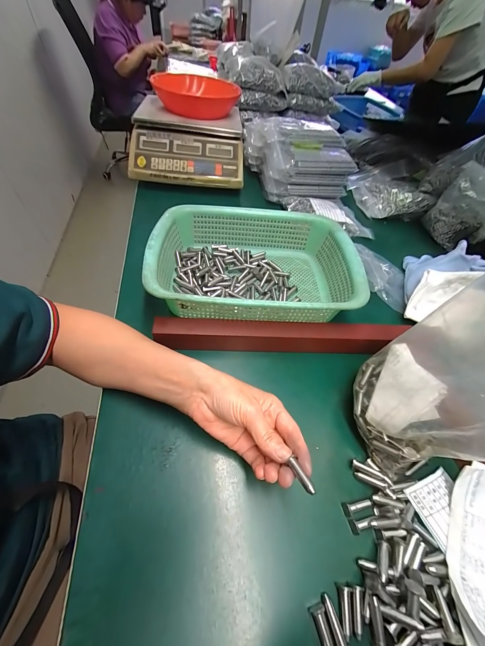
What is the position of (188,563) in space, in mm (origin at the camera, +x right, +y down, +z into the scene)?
(-46, 202, 213)

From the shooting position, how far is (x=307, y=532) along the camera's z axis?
0.814ft

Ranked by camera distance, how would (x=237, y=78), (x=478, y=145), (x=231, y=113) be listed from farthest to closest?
(x=237, y=78), (x=231, y=113), (x=478, y=145)

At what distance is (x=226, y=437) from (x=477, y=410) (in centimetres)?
19.5

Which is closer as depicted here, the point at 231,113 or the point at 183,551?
the point at 183,551

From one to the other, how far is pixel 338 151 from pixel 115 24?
1.280 m

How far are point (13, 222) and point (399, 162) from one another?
1.676 metres

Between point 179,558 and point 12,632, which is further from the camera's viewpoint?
point 12,632

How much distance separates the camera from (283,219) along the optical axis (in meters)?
0.427

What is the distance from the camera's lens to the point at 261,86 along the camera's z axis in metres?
0.730

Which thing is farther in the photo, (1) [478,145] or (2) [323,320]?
(1) [478,145]

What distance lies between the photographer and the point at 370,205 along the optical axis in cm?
61.1

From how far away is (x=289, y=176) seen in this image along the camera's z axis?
0.557 m

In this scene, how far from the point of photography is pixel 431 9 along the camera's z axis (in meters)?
1.022

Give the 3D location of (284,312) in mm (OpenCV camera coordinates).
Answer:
(55, -15, 330)

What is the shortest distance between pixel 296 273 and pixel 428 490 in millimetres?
333

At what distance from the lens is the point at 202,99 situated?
50.2 cm

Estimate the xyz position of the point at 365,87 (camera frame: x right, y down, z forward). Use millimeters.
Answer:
(574, -1107, 1147)

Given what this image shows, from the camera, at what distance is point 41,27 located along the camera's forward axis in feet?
3.627

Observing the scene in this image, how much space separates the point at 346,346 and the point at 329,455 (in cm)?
14.0

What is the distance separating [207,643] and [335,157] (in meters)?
0.751

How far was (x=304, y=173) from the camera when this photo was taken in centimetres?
55.4

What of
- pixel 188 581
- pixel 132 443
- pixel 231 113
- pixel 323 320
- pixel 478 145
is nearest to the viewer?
pixel 188 581
